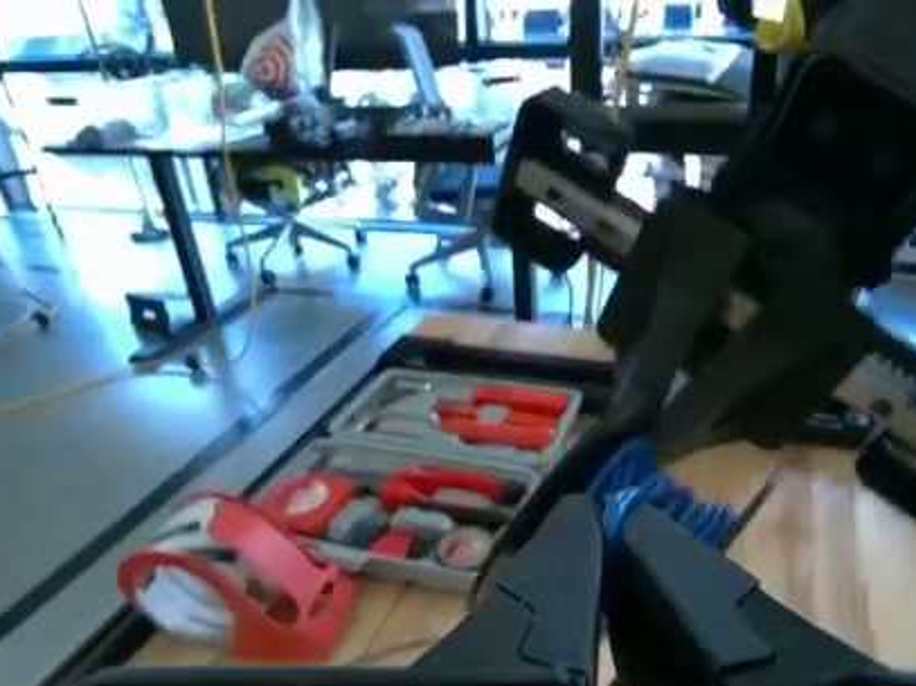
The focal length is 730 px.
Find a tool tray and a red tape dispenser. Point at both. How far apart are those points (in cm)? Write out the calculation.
Tool tray: at (410, 430), depth ~ 63.5 cm
Red tape dispenser: at (226, 583), depth ~ 42.0 cm
Offset across the image ~ 11.2 cm
Depth offset = 63.5 - 42.0 = 21.5 cm
Distance = sqrt(offset across the image**2 + depth offset**2) = sqrt(11.2**2 + 21.5**2) = 24.2 cm
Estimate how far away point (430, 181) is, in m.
3.052
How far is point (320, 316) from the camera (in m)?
3.056
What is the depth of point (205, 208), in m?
3.562
